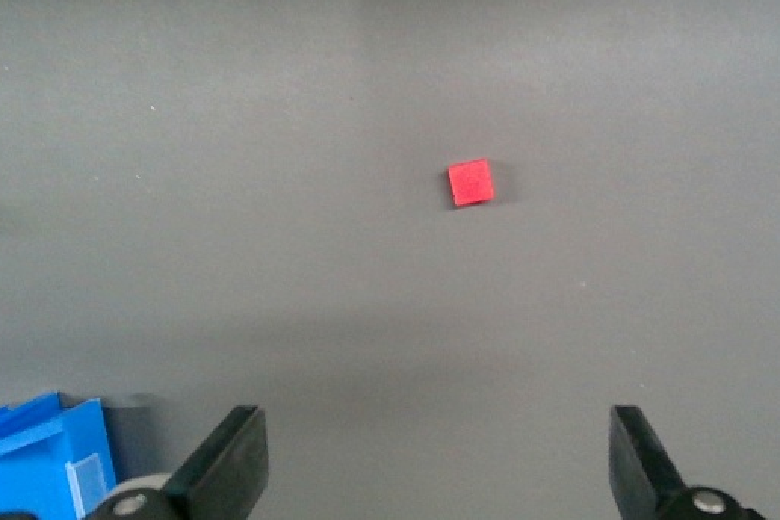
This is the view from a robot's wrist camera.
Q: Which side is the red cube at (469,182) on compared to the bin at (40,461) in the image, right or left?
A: right
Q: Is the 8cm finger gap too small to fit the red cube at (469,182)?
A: No
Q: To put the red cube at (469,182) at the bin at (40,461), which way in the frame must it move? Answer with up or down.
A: down
